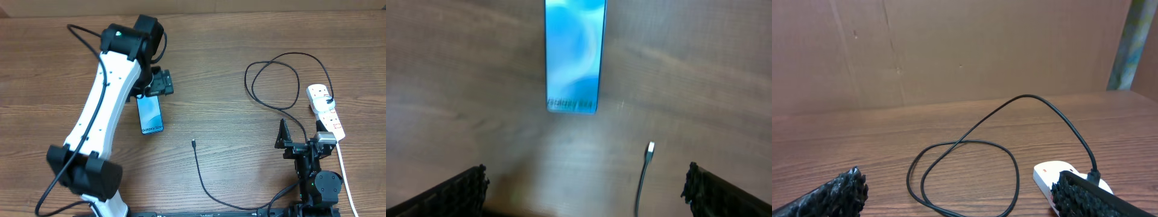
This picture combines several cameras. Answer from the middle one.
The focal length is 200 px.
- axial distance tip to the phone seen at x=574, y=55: 19.0 centimetres
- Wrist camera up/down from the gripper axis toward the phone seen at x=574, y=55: up
